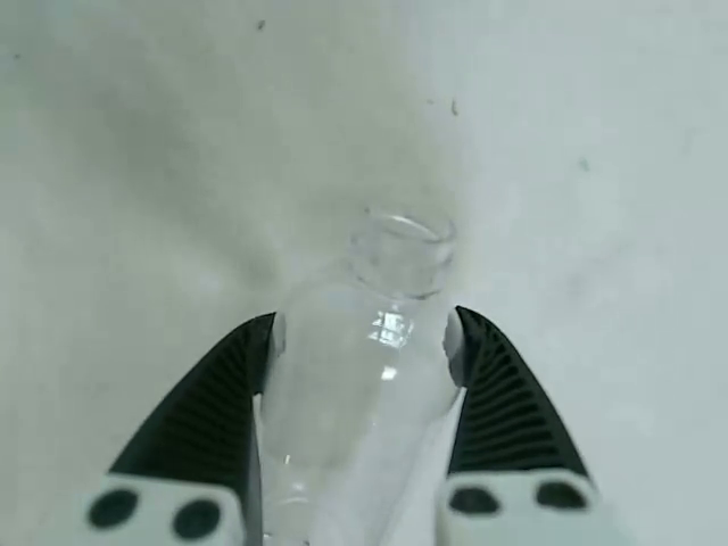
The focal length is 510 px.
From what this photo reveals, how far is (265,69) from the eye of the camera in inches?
4.61

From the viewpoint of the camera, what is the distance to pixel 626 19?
108 millimetres

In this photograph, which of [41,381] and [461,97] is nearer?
[461,97]

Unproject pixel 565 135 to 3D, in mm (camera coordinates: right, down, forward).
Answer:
(44, -32, 118)

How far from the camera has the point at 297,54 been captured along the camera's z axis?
11.5 cm

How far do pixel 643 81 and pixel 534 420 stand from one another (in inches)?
3.05

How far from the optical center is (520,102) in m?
0.116

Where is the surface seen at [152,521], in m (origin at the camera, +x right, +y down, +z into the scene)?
(-0.030, 0.034, 0.070)

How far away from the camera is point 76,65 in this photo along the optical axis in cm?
12.0

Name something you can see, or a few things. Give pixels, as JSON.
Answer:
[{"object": "bottle", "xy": [357, 386]}]

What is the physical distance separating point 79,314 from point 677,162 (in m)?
0.163

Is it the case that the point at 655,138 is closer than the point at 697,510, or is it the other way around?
the point at 655,138

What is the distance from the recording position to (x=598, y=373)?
145 mm

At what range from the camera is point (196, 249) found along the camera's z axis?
5.37 inches

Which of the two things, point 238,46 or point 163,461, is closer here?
point 163,461

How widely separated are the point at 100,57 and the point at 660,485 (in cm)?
19.6

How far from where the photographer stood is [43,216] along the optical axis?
0.138 meters

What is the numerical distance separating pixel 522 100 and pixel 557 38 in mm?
14
